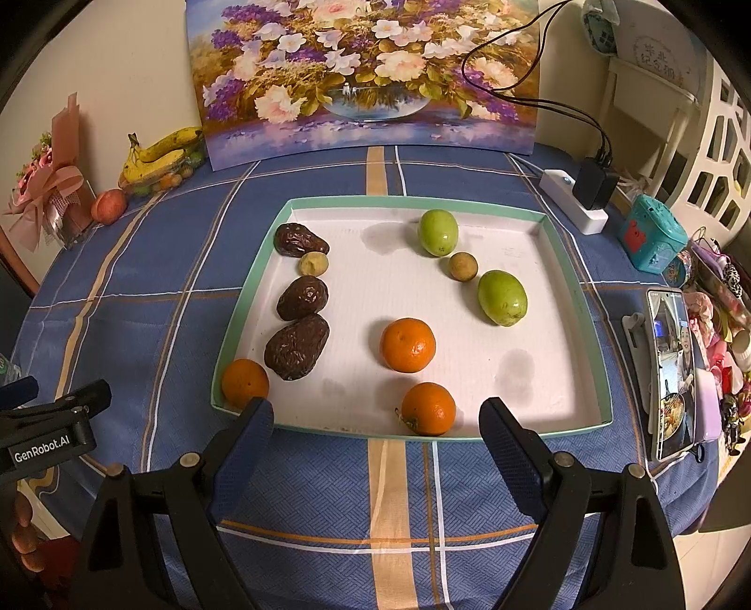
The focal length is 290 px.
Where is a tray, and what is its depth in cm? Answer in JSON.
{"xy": [546, 367], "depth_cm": 20.4}
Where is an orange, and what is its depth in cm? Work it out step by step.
Pixel: (408, 341)
Opposite edges: (380, 345), (435, 345)
Apparent size = 435 - 380 = 55 px
Actual size ~ 3.8 cm
Depth = focal length * actual size / apparent size = 290 * 3.8 / 55 = 20.0 cm
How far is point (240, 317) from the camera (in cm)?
21.8
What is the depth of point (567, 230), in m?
0.29
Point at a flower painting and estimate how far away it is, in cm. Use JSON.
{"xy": [303, 81], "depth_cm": 32.5}
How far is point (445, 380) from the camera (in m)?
0.20
